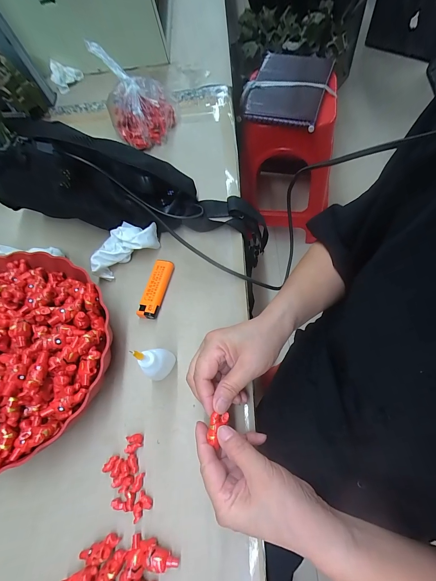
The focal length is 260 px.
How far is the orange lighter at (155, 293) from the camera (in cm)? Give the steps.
Edge pixels: (166, 260), (145, 318)
Real span ~ 7.8 cm
Apparent span = sqrt((166 - 145)**2 + (318 - 260)**2) = 62 px
Distance from the camera = focal length * real span / apparent span = 260 * 7.8 / 62 = 32.7 cm
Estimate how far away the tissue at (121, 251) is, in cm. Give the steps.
Edge pixels: (91, 270), (156, 224)
Real span ~ 10.5 cm
Apparent span = sqrt((156 - 91)**2 + (270 - 224)**2) = 80 px
Distance from the camera = focal length * real span / apparent span = 260 * 10.5 / 80 = 34.1 cm
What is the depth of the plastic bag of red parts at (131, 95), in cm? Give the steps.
Edge pixels: (100, 46), (135, 148)
Real span ~ 17.4 cm
Apparent span = sqrt((135 - 100)**2 + (148 - 46)**2) = 108 px
Distance from the camera = focal length * real span / apparent span = 260 * 17.4 / 108 = 41.9 cm
